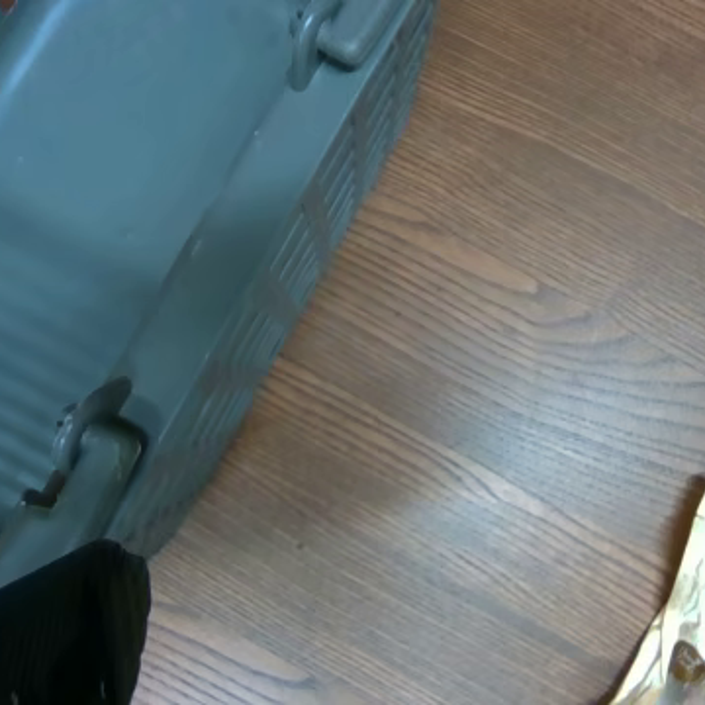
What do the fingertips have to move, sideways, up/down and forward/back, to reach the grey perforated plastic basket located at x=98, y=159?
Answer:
left by 0.219 m / up by 0.007 m / forward by 0.342 m
